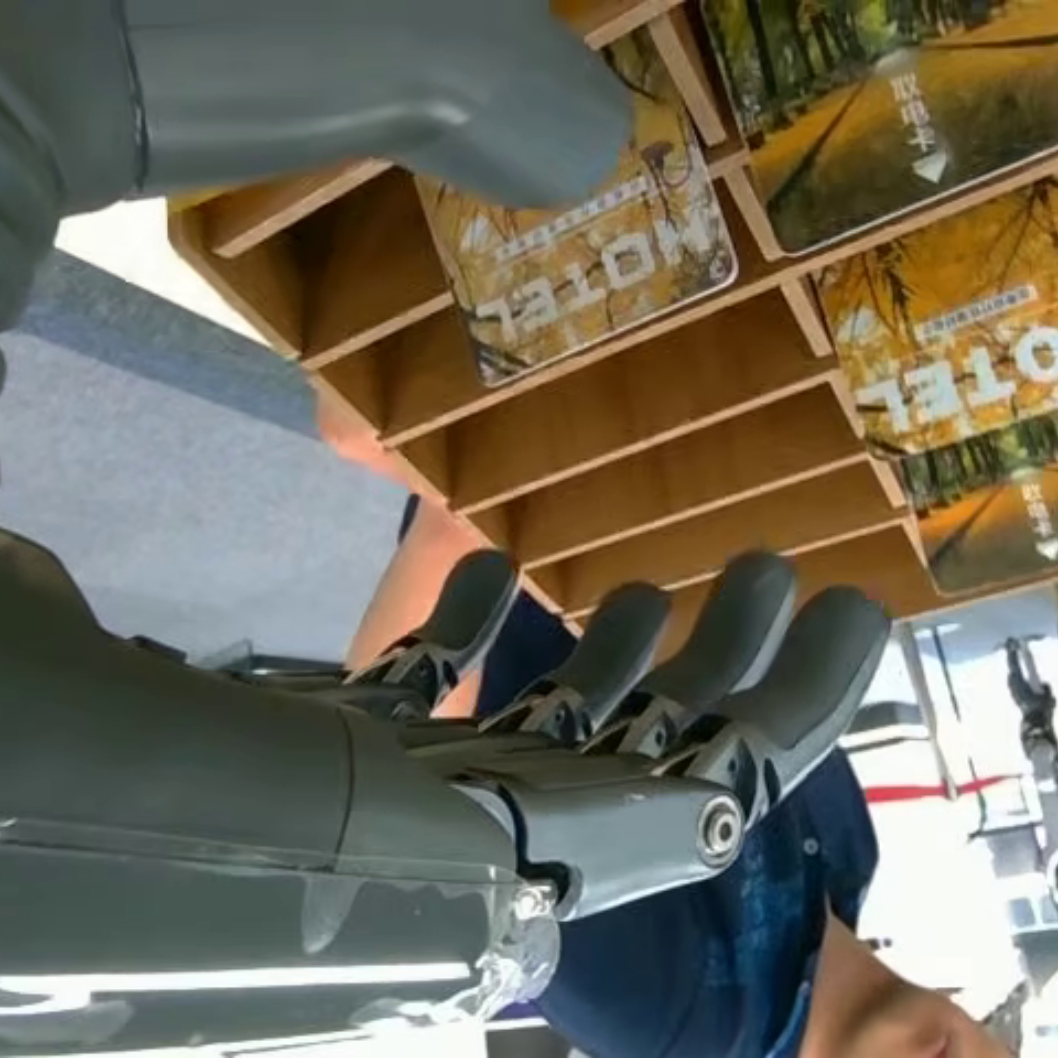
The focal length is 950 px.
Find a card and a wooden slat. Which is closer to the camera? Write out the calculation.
Card: pixel (569, 274), depth ≈ 17.2 cm
Wooden slat: pixel (796, 519), depth ≈ 23.8 cm
Comparison: 17.2 < 23.8
Closer: card
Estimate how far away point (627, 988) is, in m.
0.657
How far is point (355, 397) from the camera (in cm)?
20.8
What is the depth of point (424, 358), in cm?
21.2
